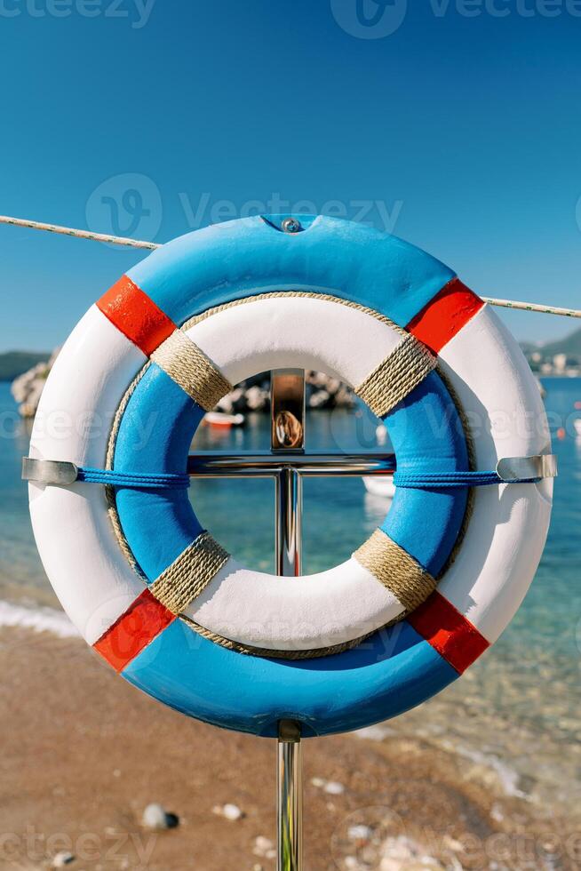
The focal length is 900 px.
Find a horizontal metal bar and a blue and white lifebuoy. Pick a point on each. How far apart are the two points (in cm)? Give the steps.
Horizontal metal bar: pixel (287, 462), depth: about 130.0 cm
Blue and white lifebuoy: pixel (232, 604), depth: about 120.8 cm
Offset in the image plane: about 20.1 cm
Depth offset = 130.0 - 120.8 = 9.2 cm
Straight-line distance = sqrt(offset in the image plane^2 + depth offset^2) = sqrt(20.1^2 + 9.2^2) = 22.1 cm
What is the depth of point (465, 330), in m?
1.238
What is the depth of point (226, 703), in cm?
120.7
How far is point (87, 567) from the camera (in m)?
1.220
